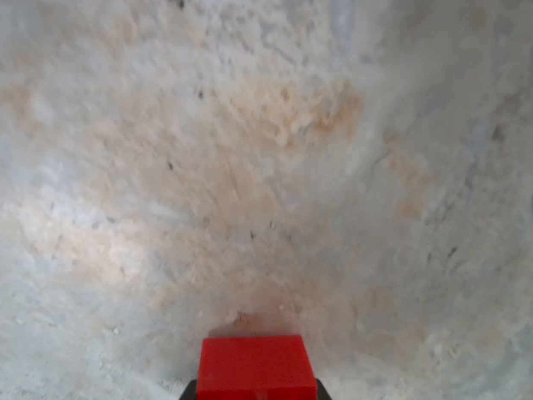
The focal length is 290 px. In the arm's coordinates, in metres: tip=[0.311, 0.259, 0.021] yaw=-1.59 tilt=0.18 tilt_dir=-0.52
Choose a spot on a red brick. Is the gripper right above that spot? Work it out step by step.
Red brick: pixel (255, 395)
Where the gripper would land: (252, 391)
Offset right in the picture ≈ 0.000 m
Offset up in the picture ≈ 0.015 m
Picture right, in the arm's axes = (cos(yaw), sin(yaw)) = (cos(-1.59), sin(-1.59)) = (-0.019, -1.000)
Picture up, in the arm's axes = (-sin(yaw), cos(yaw)) = (1.000, -0.019)
Move = offset right × picture right + offset up × picture up = 0.000 × (-0.019, -1.000) + 0.015 × (1.000, -0.019) = (0.015, 0.000) m
Target = tip + move = (0.311, 0.259) + (0.015, 0.000) = (0.326, 0.259) m
Distance to move = √(0.015² + 0.000²) = 0.015 m
Lined up (within 0.02 m)? 0.015 < 0.02, so yes
